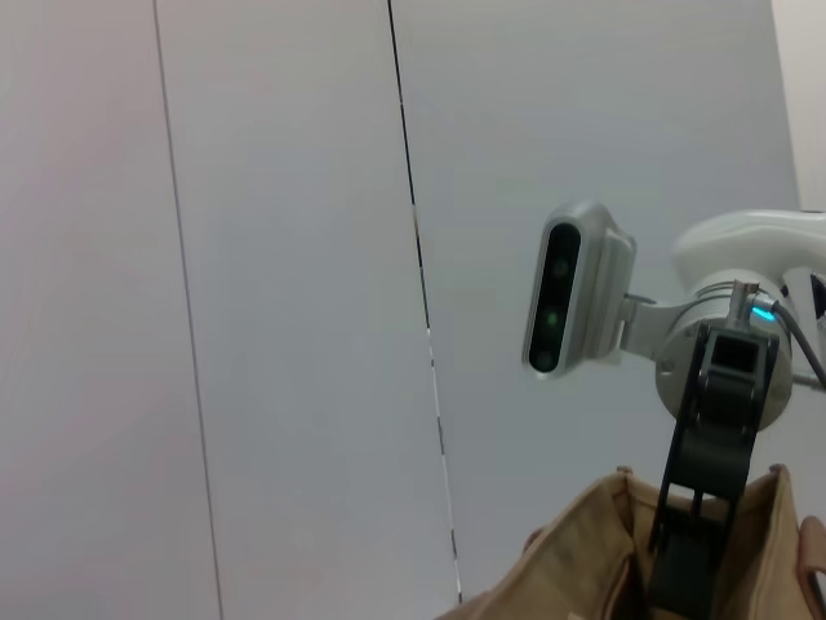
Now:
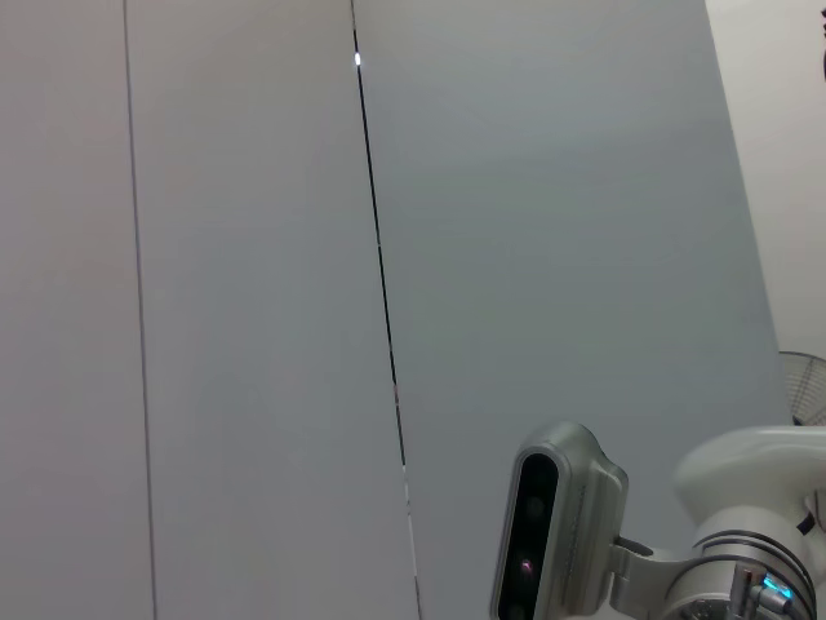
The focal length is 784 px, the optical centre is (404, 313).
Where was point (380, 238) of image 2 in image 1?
[405, 83]
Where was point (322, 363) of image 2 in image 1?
[350, 208]
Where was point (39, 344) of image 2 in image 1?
[83, 175]
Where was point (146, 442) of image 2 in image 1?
[189, 273]
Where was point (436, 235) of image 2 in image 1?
[462, 79]
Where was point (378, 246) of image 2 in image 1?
[403, 91]
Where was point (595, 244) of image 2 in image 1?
[625, 84]
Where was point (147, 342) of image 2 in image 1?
[183, 179]
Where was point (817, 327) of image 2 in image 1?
out of view
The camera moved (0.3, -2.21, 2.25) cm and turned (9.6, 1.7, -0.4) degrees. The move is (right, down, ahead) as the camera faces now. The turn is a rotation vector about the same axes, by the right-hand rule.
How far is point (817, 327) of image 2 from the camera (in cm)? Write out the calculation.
Match in image 1: out of view, so can't triangulate
Depth by eye ≈ 249.5 cm
